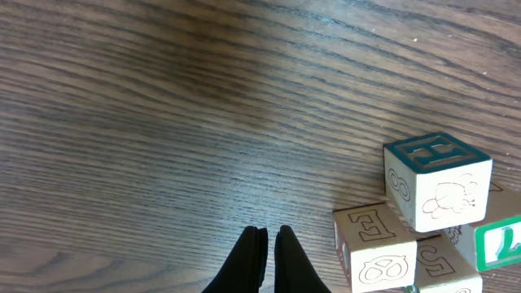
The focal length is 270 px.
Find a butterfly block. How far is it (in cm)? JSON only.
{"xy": [438, 169], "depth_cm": 10.3}
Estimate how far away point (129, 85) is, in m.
0.12
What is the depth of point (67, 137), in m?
0.12
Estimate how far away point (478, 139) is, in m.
0.13
